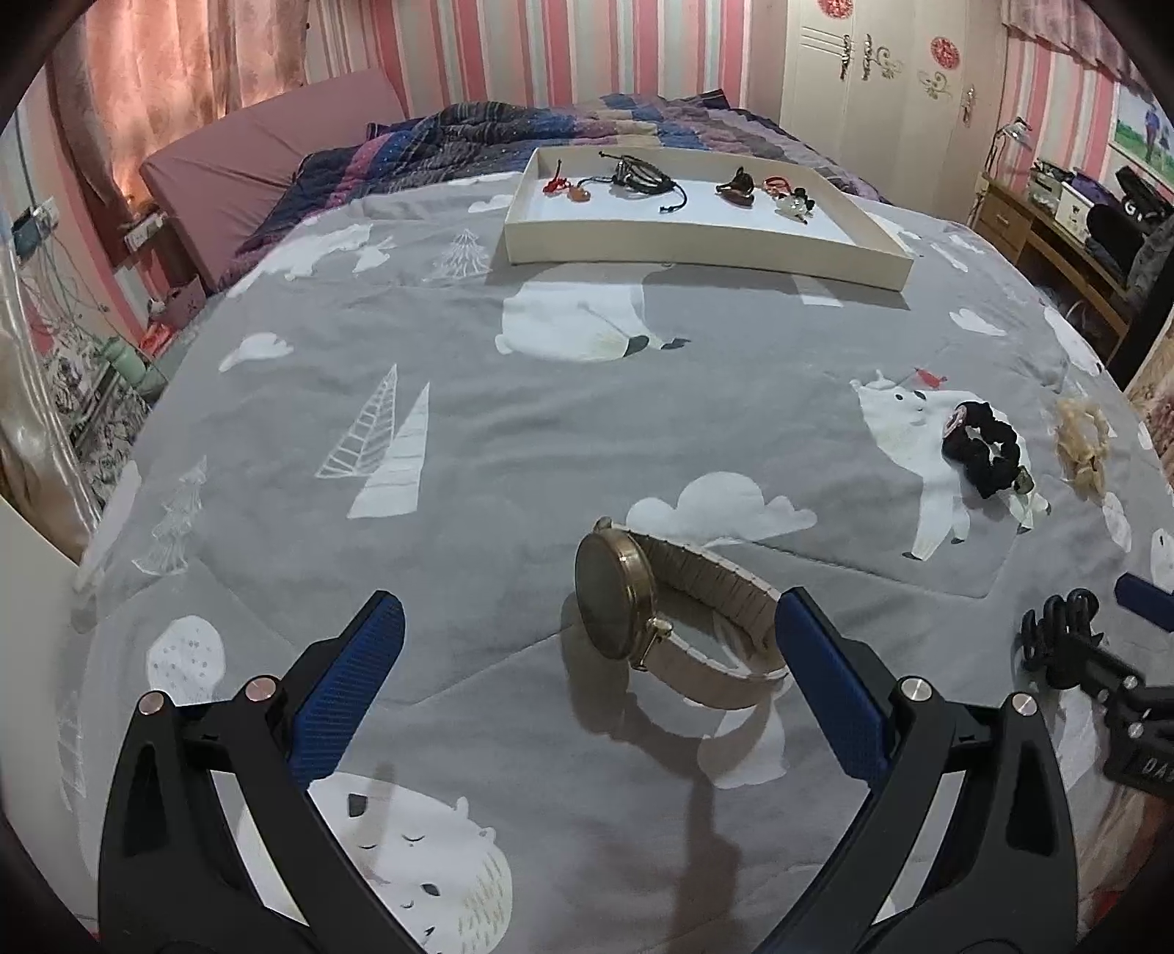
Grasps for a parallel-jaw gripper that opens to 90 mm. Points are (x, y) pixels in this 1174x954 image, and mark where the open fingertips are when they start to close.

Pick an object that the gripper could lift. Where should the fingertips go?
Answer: [[588, 685], [688, 608]]

